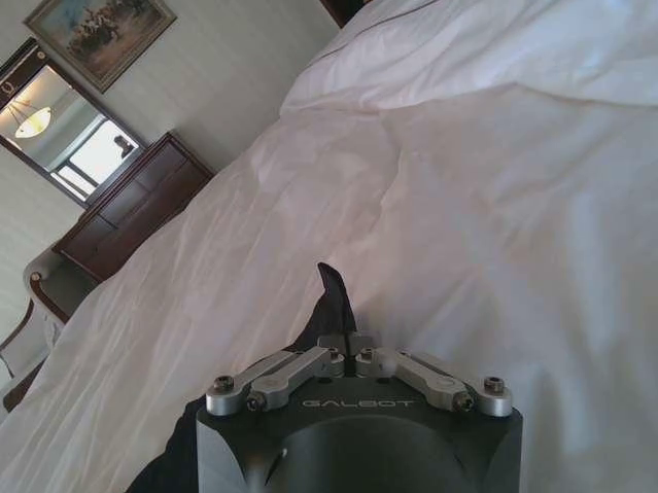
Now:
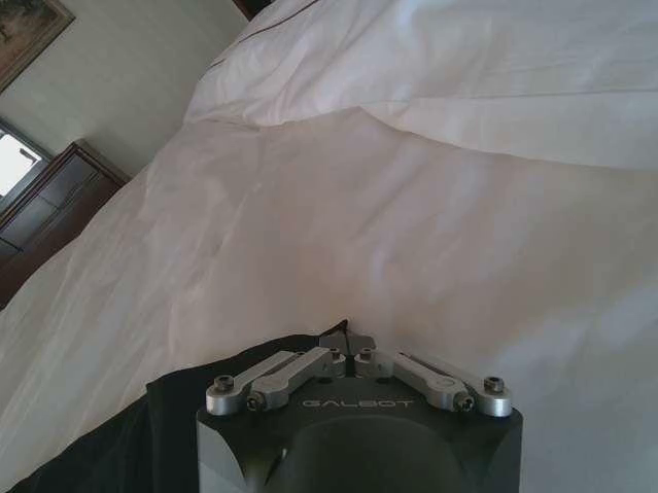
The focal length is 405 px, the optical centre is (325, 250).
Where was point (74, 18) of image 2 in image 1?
[176, 18]
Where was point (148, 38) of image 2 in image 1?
[239, 36]
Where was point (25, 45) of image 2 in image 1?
[133, 43]
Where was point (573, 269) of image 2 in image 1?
out of view
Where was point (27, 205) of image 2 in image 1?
[125, 187]
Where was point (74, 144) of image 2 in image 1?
[168, 134]
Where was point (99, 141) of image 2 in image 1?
[189, 132]
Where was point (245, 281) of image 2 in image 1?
[430, 228]
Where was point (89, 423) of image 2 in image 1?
[258, 353]
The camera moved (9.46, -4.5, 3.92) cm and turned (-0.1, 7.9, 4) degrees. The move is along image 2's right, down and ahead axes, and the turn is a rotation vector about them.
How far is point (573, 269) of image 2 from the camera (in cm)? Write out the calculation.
In image 1: out of view, so can't triangulate
Depth ≈ 15.2 cm
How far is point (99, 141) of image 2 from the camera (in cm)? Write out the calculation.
In image 1: (189, 132)
Lens distortion: small
Without the rotation = (189, 132) rotated by (0.1, -7.9, -4) degrees = (115, 136)
Disparity in x = 115 − 99 = 16 px
Pixels from centre = 115 − 325 = -210 px
Depth = (focal length × move right − pixels from centre × move ahead) ÷ disparity = (405 × 9.46 − (-210) × 3.92) ÷ 16 = (3831.3 − (-823.2)) ÷ 16 = 4654.5 ÷ 16 = 290.9 cm
